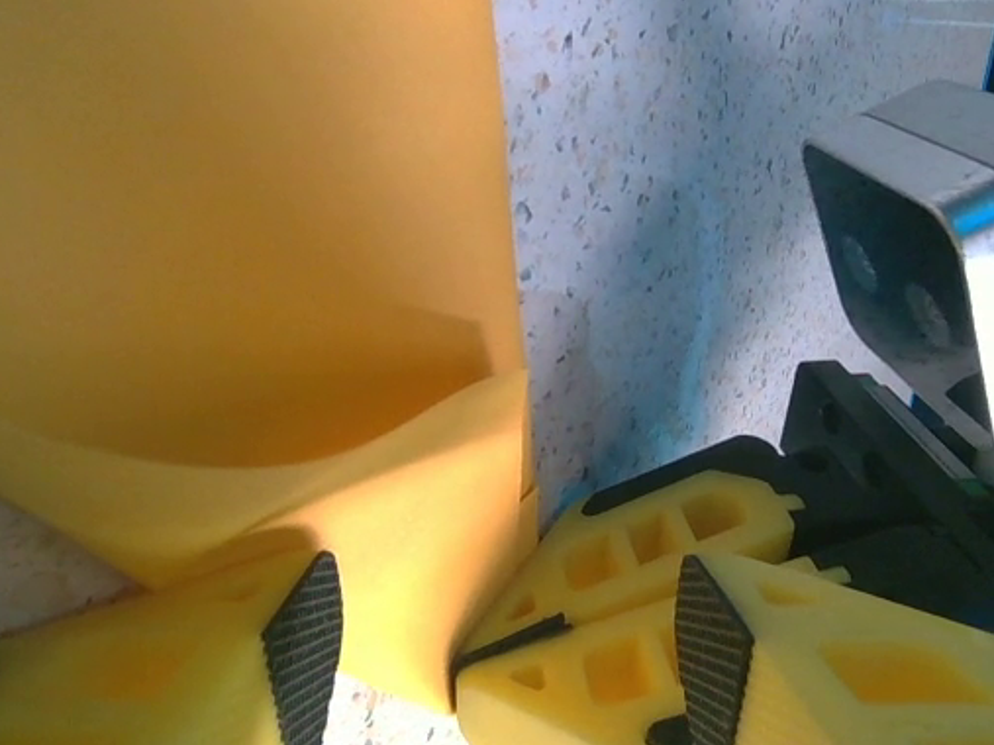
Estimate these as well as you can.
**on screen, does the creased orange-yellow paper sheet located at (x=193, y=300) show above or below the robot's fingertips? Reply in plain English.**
In the image, the creased orange-yellow paper sheet located at (x=193, y=300) is above the robot's fingertips.

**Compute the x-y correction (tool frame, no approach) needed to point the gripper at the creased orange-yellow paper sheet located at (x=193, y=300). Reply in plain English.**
For a straight-on approach to the creased orange-yellow paper sheet located at (x=193, y=300), shift the end effector 3.1 cm to the left and 3.9 cm up.

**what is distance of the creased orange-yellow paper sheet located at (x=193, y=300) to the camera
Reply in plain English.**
The depth of the creased orange-yellow paper sheet located at (x=193, y=300) is 7.6 cm.

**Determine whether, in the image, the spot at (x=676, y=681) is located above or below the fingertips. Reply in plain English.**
The spot at (x=676, y=681) appears below the fingertips in the image.

